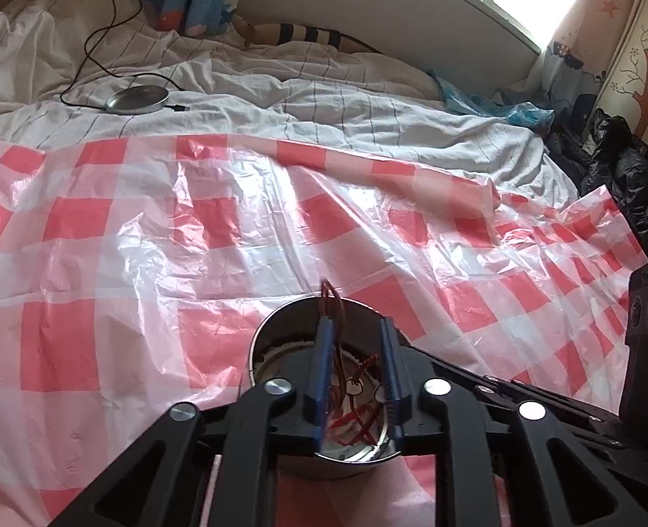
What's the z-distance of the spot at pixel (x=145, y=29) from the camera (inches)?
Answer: 16.9 inches
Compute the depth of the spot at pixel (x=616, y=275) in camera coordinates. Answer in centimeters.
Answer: 44.4 centimeters
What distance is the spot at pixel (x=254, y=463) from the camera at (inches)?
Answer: 2.2 inches
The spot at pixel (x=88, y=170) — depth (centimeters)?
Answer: 22.8 centimeters
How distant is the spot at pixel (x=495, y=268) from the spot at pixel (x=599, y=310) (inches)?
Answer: 8.6 inches
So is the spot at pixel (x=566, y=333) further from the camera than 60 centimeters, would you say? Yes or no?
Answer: no
